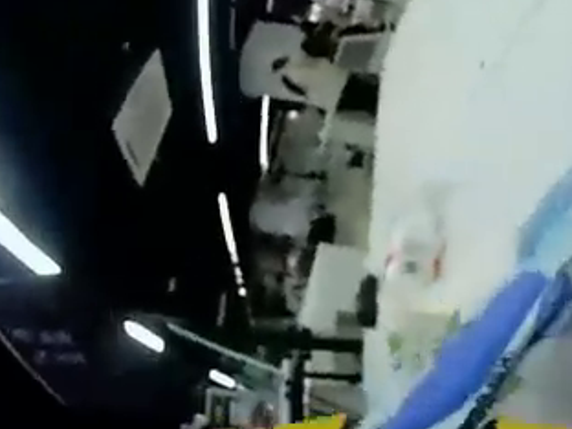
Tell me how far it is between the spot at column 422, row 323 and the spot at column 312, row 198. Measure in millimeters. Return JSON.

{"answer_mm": 5054}

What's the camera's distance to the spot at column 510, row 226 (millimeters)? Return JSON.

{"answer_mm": 258}

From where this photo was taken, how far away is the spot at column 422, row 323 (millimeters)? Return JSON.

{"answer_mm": 316}

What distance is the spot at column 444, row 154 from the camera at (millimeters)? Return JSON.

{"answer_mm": 435}

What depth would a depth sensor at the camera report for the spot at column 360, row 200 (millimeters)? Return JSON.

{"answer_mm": 4964}

